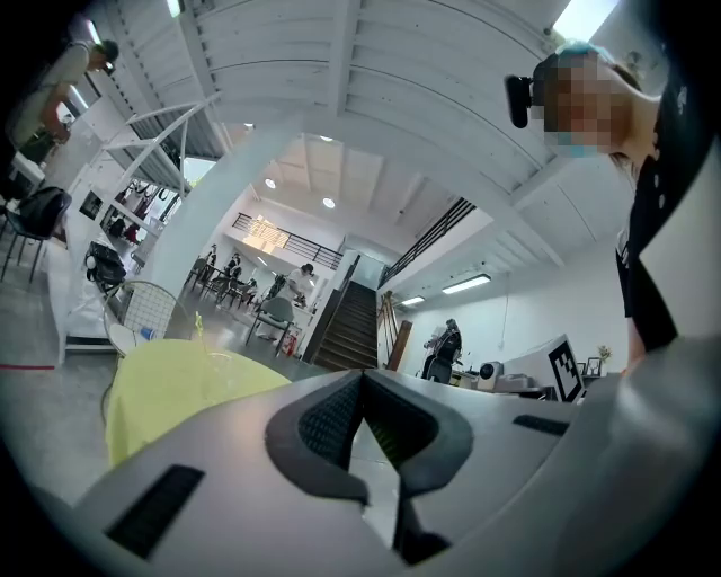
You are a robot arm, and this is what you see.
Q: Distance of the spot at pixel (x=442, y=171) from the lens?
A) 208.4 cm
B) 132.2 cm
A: B
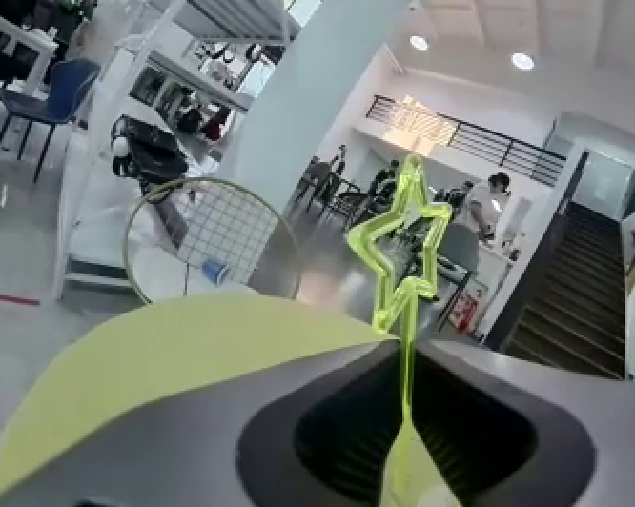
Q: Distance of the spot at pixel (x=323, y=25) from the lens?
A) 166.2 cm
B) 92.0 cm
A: B
